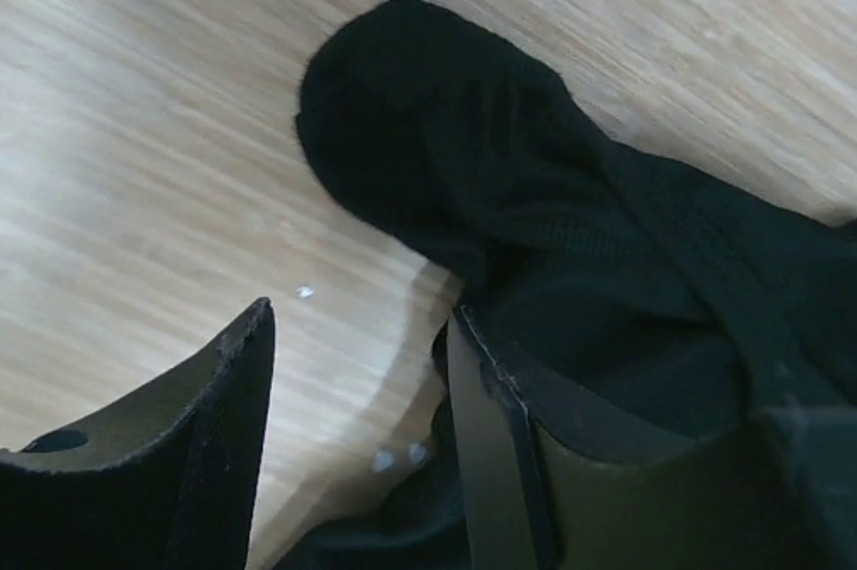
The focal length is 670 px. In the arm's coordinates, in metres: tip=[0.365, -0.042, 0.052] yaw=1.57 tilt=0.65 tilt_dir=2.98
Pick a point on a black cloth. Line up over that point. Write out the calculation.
Black cloth: at (647, 279)
Spot straight below the gripper: (350, 273)
Offset right in the picture: about 0.083 m
Offset up in the picture: about -0.003 m
Picture right, in the arm's axes = (cos(yaw), sin(yaw)) = (cos(1.57), sin(1.57)) = (0.001, 1.000)
Picture up, in the arm's axes = (-sin(yaw), cos(yaw)) = (-1.000, 0.001)
Move = offset right * picture right + offset up * picture up = 0.083 * (0.001, 1.000) + (-0.003) * (-1.000, 0.001) = (0.003, 0.083) m
Goal = tip + move = (0.365, -0.042) + (0.003, 0.083) = (0.368, 0.041) m
Length of the move = sqrt(0.003^2 + 0.083^2) = 0.083 m
Already lined up (within 0.02 m)? 0.083 >= 0.02, so no
